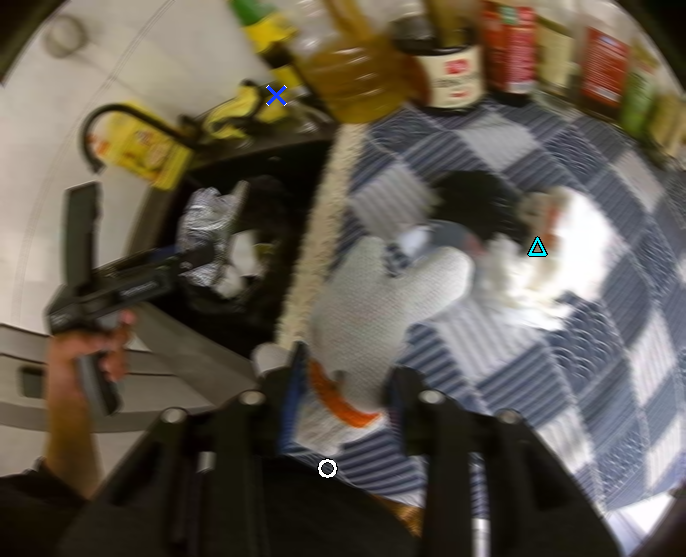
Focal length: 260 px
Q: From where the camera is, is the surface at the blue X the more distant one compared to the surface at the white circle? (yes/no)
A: yes
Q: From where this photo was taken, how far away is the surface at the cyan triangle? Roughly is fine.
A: 16 centimetres
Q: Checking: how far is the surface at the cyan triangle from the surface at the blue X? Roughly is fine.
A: 45 centimetres
